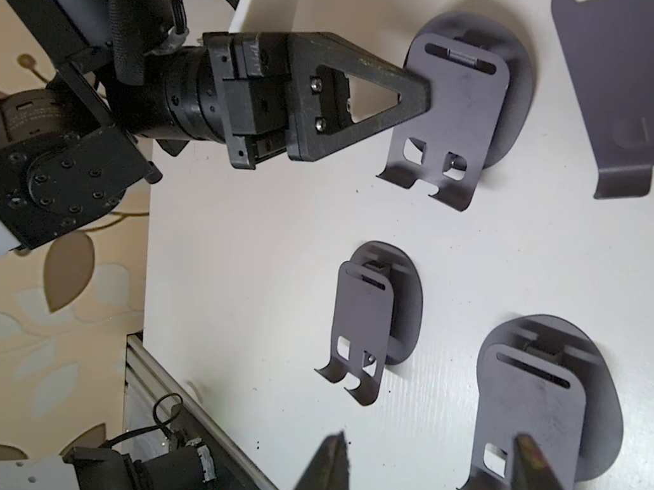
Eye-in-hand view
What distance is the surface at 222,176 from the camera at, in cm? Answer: That's 52.6cm.
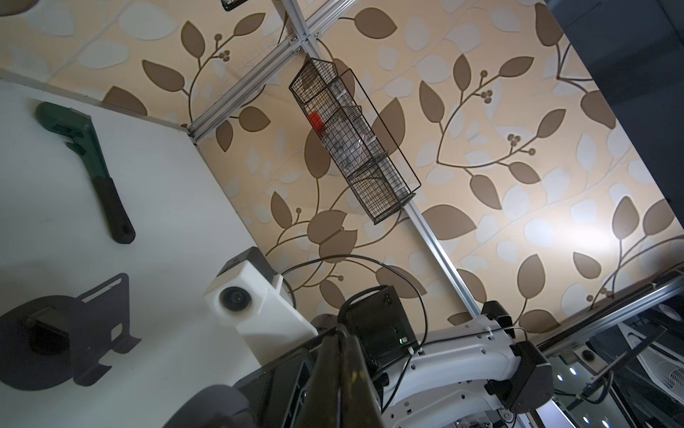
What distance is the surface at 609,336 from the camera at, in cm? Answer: That's 61.6cm.
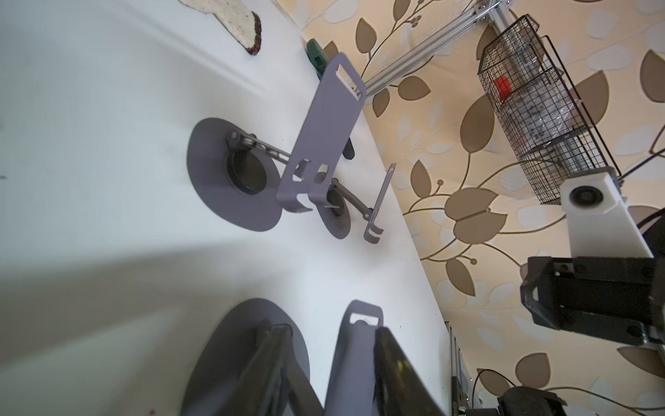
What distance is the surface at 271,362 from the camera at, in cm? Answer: That's 7.3cm.
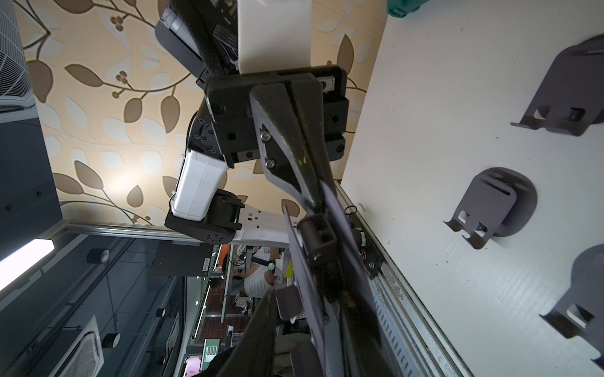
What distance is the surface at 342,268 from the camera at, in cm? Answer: That's 9.5cm.
